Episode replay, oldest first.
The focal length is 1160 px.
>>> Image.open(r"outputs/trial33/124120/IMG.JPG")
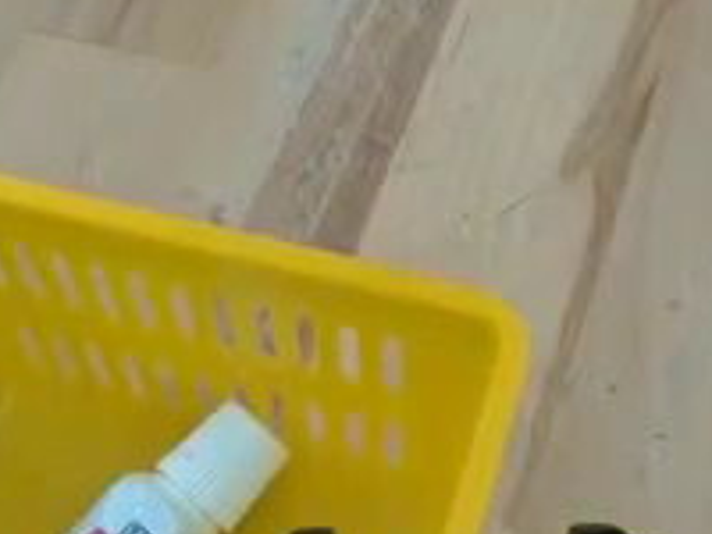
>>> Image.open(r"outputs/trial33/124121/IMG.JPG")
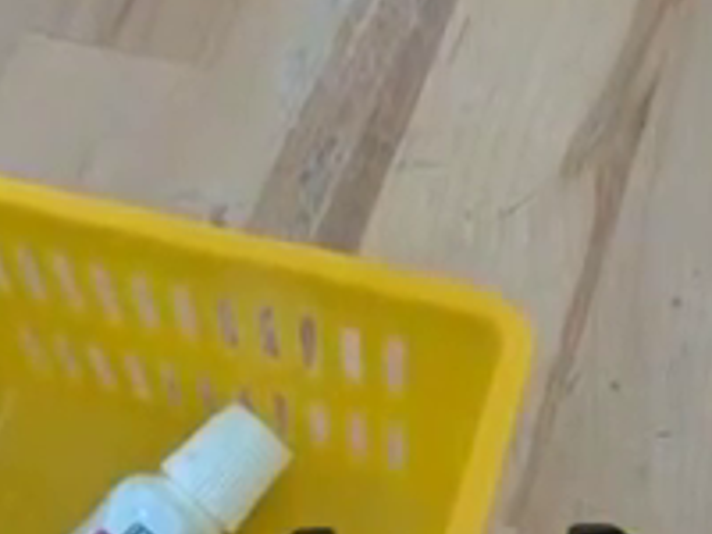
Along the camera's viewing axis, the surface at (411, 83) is 25.3 cm out.
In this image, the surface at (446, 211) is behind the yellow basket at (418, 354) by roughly 6.4 cm.
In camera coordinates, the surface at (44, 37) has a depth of 27.0 cm.
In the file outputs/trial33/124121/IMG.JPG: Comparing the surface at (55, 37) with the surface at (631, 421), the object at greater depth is the surface at (55, 37).
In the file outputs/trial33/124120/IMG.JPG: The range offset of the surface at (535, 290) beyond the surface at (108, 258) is 4.6 cm.
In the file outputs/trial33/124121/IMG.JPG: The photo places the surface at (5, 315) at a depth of 20.4 cm.
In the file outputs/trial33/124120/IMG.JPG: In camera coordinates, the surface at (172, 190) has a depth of 24.5 cm.
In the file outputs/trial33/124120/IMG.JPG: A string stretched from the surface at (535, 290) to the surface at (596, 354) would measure 1.8 cm.
